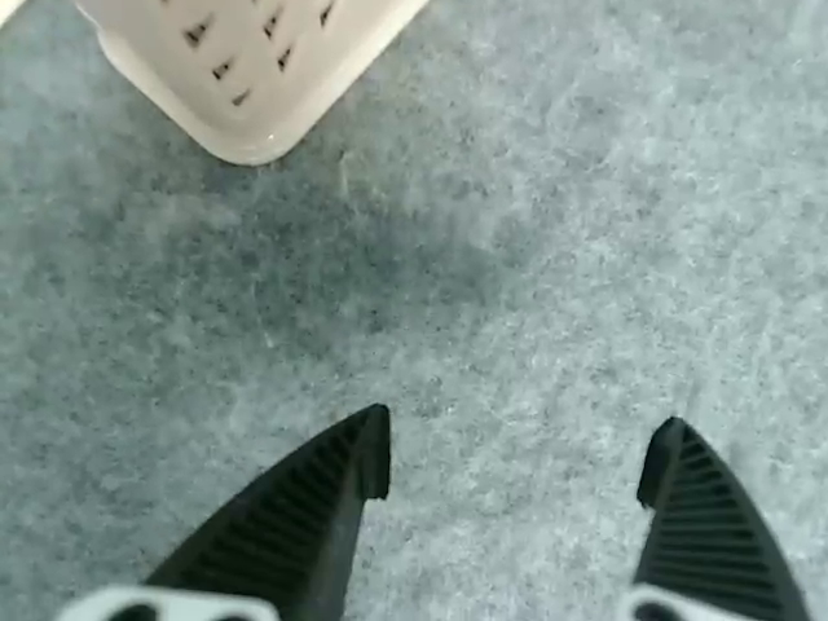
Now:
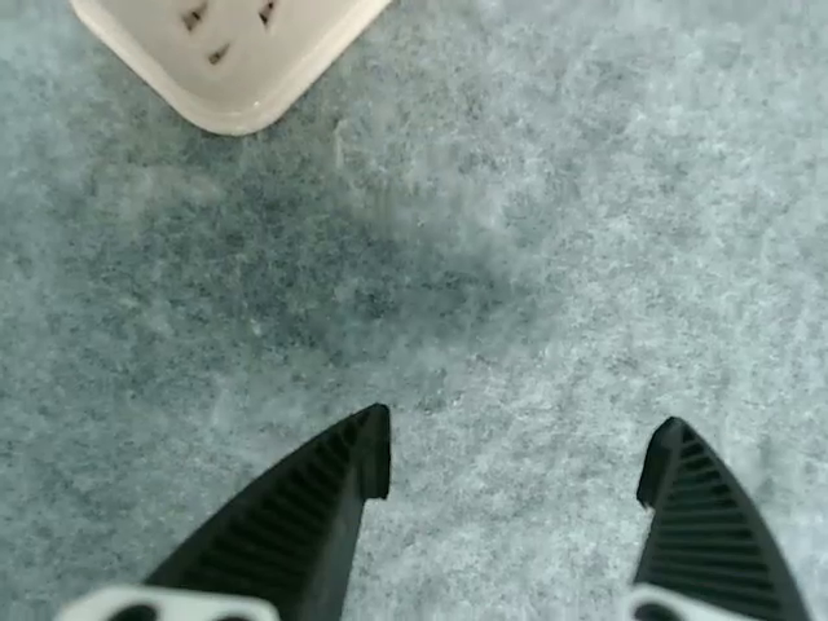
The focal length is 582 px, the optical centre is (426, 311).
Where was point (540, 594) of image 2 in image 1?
[527, 585]
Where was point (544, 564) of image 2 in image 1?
[531, 557]
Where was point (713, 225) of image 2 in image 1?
[685, 247]
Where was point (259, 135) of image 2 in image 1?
[272, 165]
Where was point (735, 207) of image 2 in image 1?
[705, 230]
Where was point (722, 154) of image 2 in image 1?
[693, 182]
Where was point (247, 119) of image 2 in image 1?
[262, 151]
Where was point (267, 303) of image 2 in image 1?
[278, 318]
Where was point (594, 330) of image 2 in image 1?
[576, 342]
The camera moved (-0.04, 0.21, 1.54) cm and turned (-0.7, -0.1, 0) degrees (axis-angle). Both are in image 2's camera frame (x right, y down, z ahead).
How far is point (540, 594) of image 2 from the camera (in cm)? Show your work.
Match in image 1: (527, 585)
Lens distortion: small
With the camera's turn undone = (527, 585) rotated by (0.7, 0.1, 0) degrees = (527, 576)
Disparity in y = 576 − 594 = -18 px
Pixels from centre = 576 − 311 = 265 px
Depth = (focal length × move down − pixels from centre × move ahead) ÷ disparity = (582 × 0.21 − 265 × 1.54) ÷ (-18) = (122.22 − 408.1) ÷ (-18) = -285.88 ÷ (-18) = 15.9 cm
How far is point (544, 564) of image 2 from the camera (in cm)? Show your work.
Match in image 1: (531, 557)
Lens distortion: small
With the camera's turn undone = (531, 557) rotated by (0.7, 0.1, 0) degrees = (532, 549)
Disparity in y = 549 − 564 = -15 px
Pixels from centre = 549 − 311 = 238 px
Depth = (focal length × move down − pixels from centre × move ahead) ÷ disparity = (582 × 0.21 − 238 × 1.54) ÷ (-15) = (122.22 − 366.52) ÷ (-15) = -244.3 ÷ (-15) = 16.3 cm
